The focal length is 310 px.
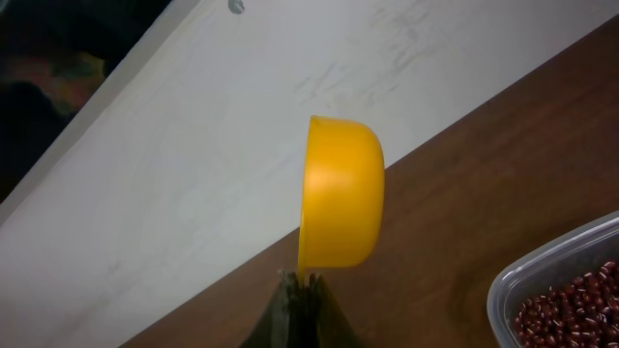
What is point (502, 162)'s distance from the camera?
1.287 feet

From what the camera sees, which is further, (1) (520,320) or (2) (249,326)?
(2) (249,326)

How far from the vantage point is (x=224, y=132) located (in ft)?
1.579

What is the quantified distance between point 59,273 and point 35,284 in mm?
69

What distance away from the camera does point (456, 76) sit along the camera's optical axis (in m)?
0.455

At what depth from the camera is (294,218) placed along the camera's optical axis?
587mm

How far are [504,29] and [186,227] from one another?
596mm

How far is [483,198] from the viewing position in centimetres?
37.9

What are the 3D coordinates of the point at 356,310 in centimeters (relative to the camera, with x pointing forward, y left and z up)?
(39.6, -6.3, -17.4)

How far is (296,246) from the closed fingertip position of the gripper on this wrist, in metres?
0.479

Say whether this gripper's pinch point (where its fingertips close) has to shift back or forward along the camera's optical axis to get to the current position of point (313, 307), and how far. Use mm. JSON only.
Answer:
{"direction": "back", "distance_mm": 23}

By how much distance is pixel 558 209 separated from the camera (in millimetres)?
314

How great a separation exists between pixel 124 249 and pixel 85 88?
310 millimetres

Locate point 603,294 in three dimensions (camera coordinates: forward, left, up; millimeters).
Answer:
(220, -209, -85)

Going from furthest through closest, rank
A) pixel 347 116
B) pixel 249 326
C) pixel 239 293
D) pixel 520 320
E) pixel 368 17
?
pixel 239 293
pixel 249 326
pixel 347 116
pixel 368 17
pixel 520 320

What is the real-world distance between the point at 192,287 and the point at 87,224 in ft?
0.798

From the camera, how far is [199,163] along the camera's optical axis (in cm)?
50.9

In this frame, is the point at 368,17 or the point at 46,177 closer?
the point at 368,17

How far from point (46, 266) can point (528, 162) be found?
32.96 inches

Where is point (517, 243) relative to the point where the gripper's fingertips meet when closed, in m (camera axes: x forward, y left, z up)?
(0.225, -0.217, -0.037)

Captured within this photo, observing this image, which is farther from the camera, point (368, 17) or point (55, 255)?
point (55, 255)

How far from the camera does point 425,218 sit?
1.368 feet

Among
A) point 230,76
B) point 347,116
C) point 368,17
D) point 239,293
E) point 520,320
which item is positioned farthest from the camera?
point 239,293

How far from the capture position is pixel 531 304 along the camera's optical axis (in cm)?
23.8

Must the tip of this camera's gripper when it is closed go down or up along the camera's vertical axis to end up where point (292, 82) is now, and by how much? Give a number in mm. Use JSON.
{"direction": "up", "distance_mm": 164}

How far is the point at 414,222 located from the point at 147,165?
419 mm

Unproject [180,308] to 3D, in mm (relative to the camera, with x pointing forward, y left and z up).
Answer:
(699, 283, -303)
